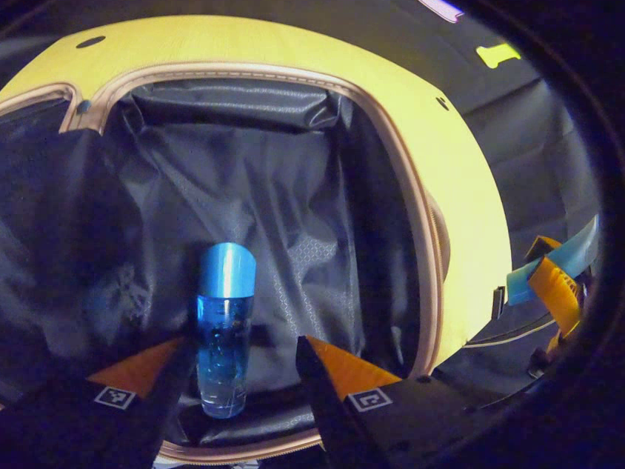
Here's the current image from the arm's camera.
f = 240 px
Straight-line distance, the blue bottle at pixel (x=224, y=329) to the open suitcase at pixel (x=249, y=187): 12 cm.
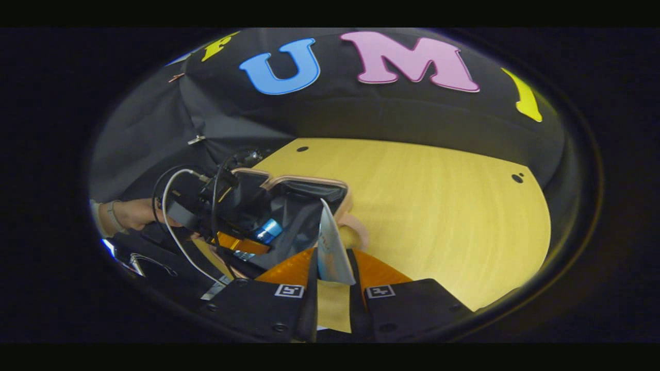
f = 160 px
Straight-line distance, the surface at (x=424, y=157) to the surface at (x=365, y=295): 54 cm.
